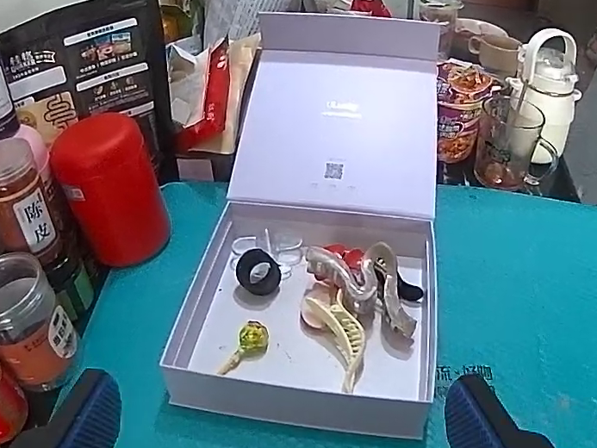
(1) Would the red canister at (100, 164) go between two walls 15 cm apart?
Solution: Yep.
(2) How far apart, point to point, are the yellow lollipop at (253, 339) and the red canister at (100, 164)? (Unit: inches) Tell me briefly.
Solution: From the yellow lollipop at (253, 339) to the red canister at (100, 164) it is 8.9 in.
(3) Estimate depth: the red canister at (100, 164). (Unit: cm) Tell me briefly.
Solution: The camera is separated from the red canister at (100, 164) by 49.7 cm.
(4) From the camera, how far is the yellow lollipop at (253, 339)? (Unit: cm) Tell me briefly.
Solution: In camera coordinates, the yellow lollipop at (253, 339) has a depth of 47.3 cm.
